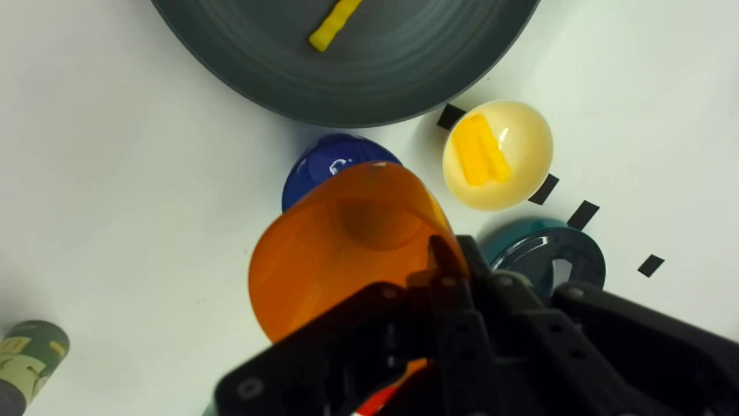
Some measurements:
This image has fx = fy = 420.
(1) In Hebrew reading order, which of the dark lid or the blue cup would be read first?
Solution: the dark lid
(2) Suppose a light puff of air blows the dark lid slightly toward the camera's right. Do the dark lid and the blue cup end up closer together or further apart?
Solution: further apart
